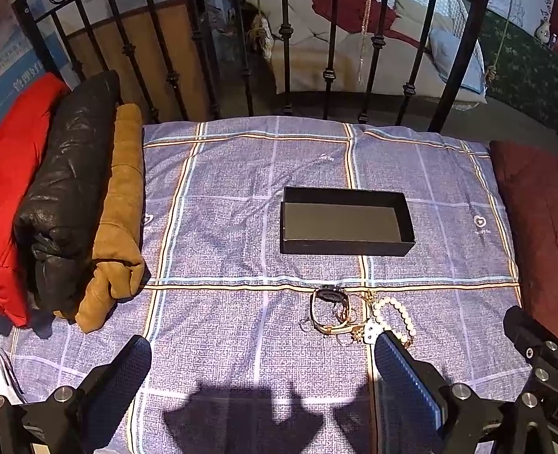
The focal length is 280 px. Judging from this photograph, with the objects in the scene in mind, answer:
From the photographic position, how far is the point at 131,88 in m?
0.745

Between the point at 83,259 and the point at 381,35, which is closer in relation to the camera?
the point at 83,259

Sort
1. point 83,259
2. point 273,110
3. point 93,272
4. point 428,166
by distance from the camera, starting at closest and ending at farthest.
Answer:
point 83,259
point 93,272
point 428,166
point 273,110

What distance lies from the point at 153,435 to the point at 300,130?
59.5cm

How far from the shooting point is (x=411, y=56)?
1089 mm

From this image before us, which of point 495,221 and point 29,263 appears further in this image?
point 495,221

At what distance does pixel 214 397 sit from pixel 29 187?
1.233ft

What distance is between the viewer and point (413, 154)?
525 millimetres

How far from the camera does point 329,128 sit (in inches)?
22.54

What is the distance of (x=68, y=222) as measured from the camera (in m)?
0.262

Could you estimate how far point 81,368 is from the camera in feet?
0.962

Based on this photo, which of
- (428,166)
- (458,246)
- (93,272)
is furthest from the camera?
(428,166)

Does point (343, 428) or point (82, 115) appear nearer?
point (343, 428)

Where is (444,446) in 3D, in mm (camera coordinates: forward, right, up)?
(43, 43, -52)

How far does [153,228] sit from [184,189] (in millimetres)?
90

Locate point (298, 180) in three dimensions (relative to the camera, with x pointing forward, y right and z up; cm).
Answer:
(48.1, 3.3, 8.2)

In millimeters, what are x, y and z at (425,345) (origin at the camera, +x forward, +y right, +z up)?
(328, 210, -161)

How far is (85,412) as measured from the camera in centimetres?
5.2

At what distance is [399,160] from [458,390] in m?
0.524

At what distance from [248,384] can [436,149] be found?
58.0cm

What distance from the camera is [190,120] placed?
86.4cm

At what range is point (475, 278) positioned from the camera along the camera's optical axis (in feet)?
1.261

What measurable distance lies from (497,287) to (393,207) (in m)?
0.242
